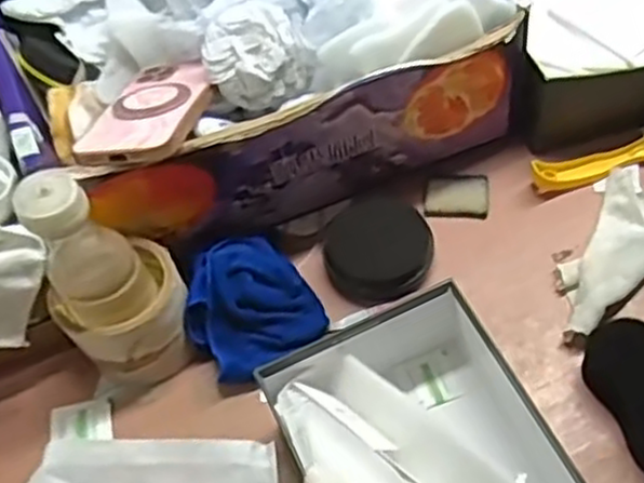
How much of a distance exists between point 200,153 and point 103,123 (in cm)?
7.1

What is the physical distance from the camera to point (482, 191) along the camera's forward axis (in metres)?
0.712

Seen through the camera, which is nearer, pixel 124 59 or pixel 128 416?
pixel 128 416

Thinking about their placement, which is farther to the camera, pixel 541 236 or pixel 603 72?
pixel 603 72

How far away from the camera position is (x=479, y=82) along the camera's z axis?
0.666m

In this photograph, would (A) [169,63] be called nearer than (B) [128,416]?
No

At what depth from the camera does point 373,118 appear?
0.653 meters

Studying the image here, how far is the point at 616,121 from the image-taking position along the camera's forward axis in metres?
0.756

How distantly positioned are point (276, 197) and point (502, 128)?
0.738 ft

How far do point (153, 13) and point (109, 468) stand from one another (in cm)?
37.8

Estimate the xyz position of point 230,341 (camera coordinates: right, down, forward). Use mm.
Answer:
(-67, 80, 633)

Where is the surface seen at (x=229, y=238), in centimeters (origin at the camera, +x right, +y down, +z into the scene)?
(-7.0, -0.1, 66.3)

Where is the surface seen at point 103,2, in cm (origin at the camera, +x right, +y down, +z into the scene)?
(-16.7, -18.9, 69.6)

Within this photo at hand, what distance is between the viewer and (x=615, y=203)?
674 mm

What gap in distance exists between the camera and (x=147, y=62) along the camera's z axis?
705 millimetres

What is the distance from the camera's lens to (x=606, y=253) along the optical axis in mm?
628

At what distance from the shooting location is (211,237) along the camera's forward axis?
69.0cm

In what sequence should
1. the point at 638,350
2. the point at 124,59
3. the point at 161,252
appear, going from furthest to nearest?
the point at 124,59
the point at 161,252
the point at 638,350

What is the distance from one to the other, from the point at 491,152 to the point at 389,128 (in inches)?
4.91

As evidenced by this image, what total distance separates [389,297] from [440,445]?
7.09 inches

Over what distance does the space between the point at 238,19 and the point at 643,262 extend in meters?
0.382

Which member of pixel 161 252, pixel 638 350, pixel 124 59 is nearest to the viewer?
pixel 638 350

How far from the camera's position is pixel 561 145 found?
80.7cm
